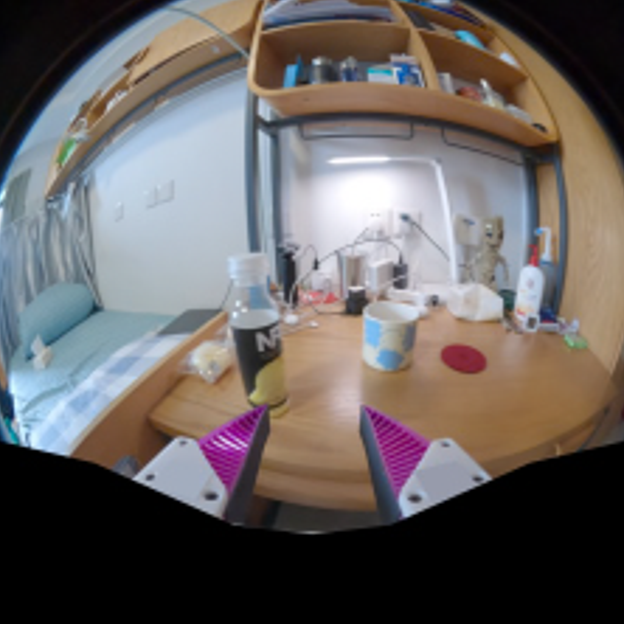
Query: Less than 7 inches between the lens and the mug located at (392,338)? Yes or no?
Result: No
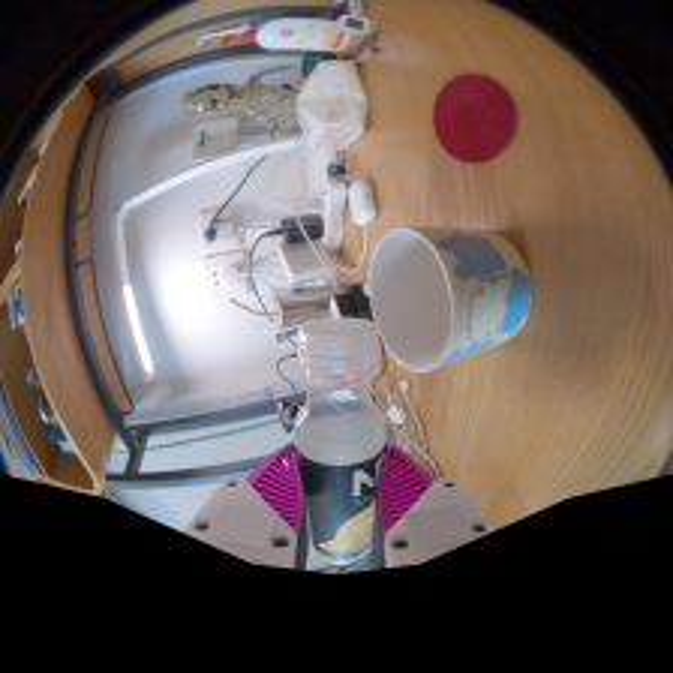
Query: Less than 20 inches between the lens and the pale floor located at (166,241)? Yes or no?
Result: Yes
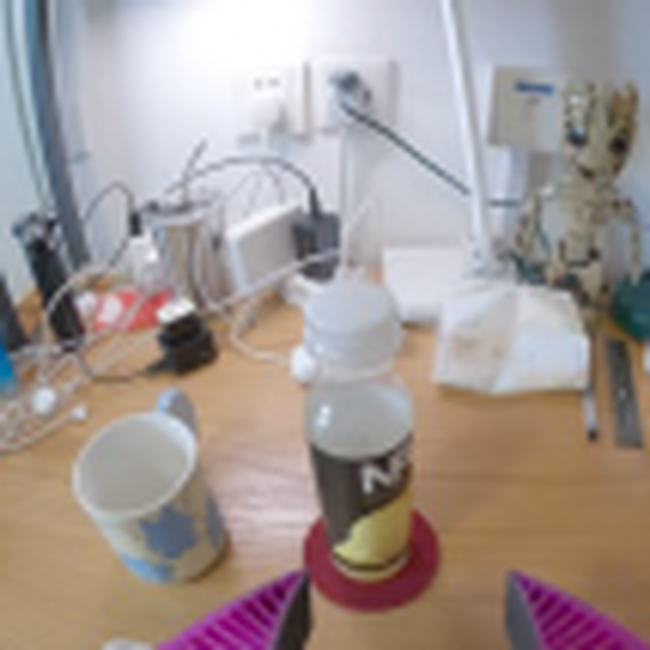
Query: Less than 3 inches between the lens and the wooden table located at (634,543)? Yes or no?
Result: No
